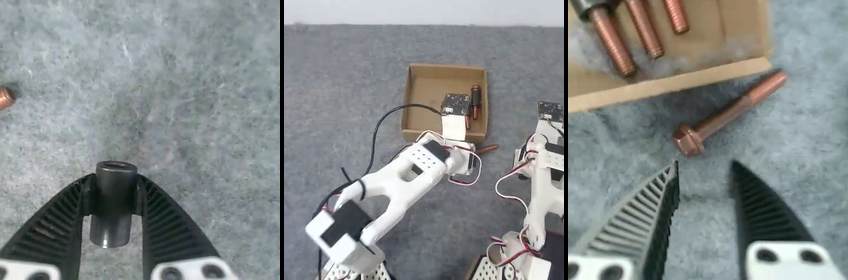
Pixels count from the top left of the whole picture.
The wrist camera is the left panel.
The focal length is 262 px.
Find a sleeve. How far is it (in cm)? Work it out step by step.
Pixel: (113, 201)
Edges: (110, 247), (118, 161)
Apparent span = √((118 - 110)² + (247 - 161)²) = 86 px
Real span ≈ 3.9 cm
Depth = focal length · real span / apparent span = 262 · 3.9 / 86 = 11.9 cm
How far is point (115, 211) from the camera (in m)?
0.116
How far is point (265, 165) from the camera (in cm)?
14.1
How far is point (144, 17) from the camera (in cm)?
12.8
